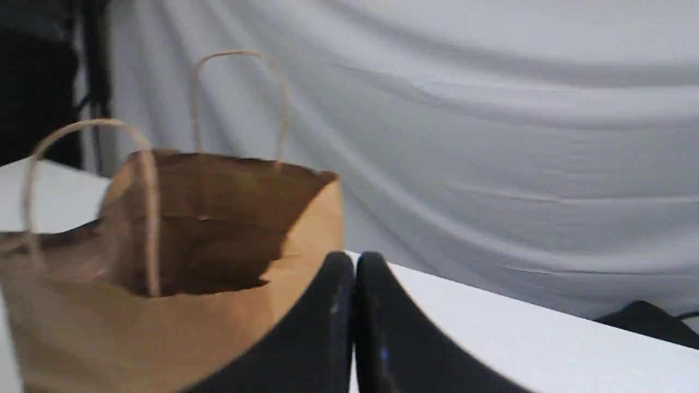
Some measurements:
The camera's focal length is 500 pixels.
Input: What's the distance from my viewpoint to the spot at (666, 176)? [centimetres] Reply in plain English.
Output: The depth is 86.1 cm.
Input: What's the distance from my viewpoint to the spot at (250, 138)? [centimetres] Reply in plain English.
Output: The depth is 103.5 cm.
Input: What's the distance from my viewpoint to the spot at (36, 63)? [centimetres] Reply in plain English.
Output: The depth is 107.0 cm.
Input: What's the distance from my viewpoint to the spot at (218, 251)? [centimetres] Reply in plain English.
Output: The depth is 47.9 cm.
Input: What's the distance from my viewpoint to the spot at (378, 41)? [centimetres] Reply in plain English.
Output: The depth is 89.2 cm.
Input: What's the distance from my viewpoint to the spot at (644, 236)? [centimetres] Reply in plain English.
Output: The depth is 91.5 cm.
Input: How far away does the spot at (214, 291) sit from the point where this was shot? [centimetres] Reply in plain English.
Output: 49.5 cm, roughly.
